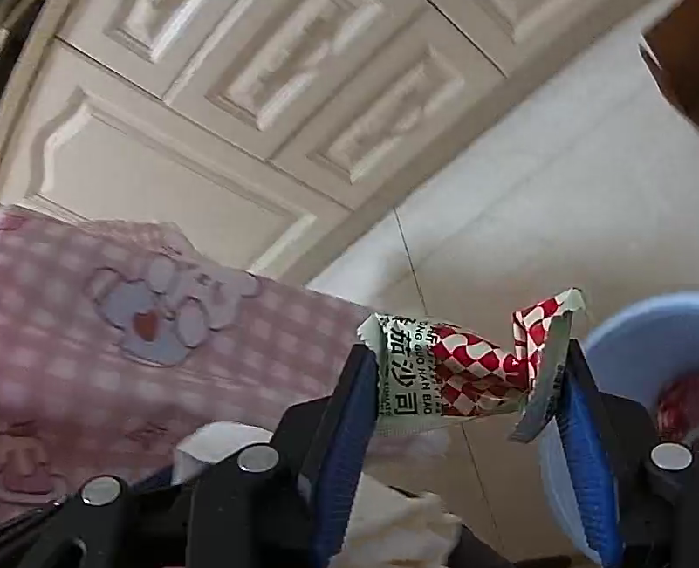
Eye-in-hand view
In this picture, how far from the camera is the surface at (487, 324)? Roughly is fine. It's roughly 0.87 metres from the lens.
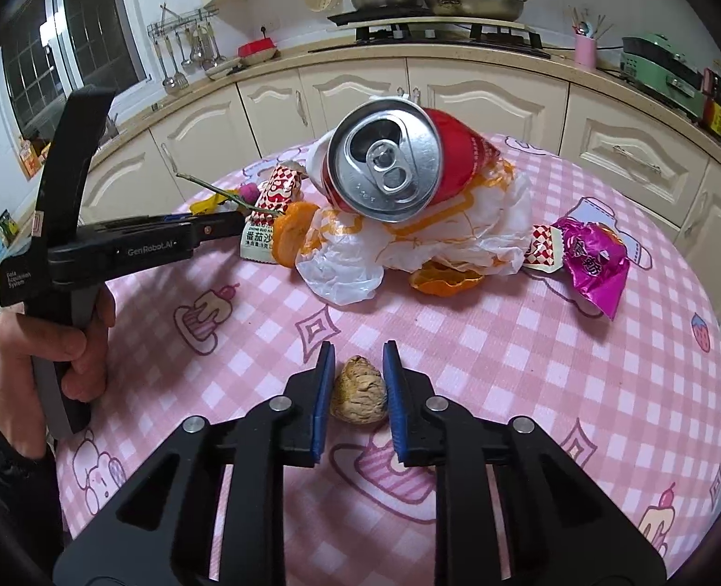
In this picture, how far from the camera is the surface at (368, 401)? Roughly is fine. It's roughly 0.11 metres from the lens.
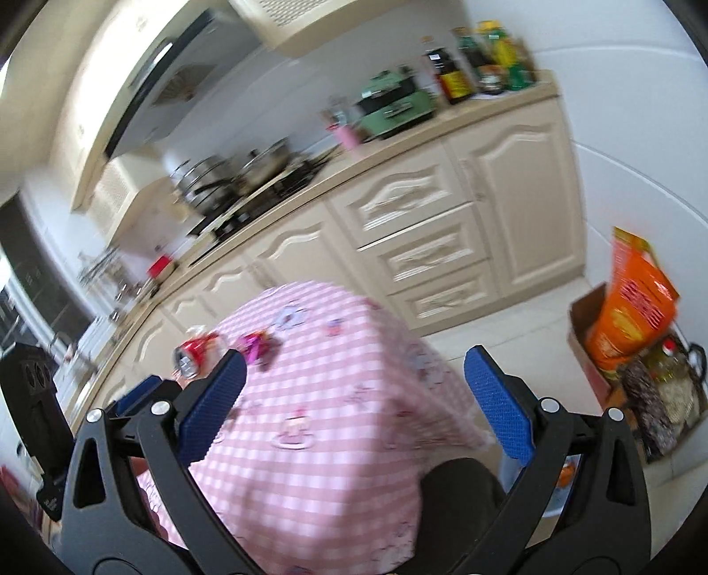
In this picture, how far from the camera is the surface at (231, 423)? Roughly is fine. It's roughly 0.29 metres from the lens.
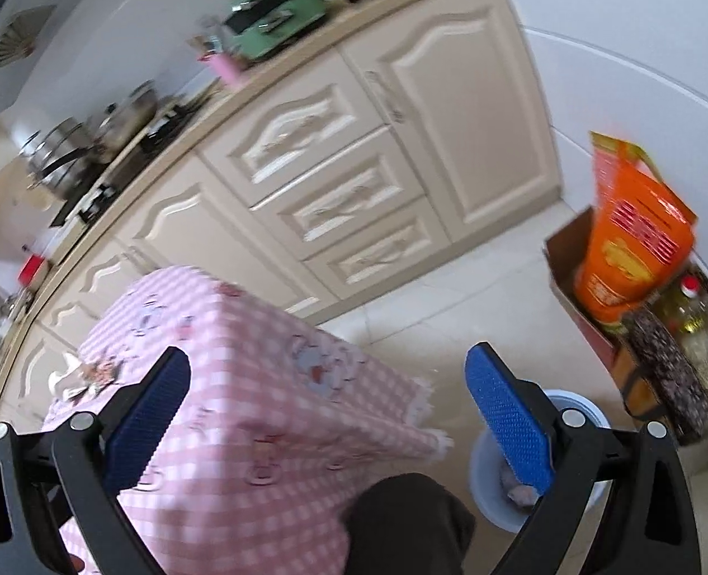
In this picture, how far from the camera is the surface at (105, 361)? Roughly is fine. It's roughly 0.38 metres from the lens.
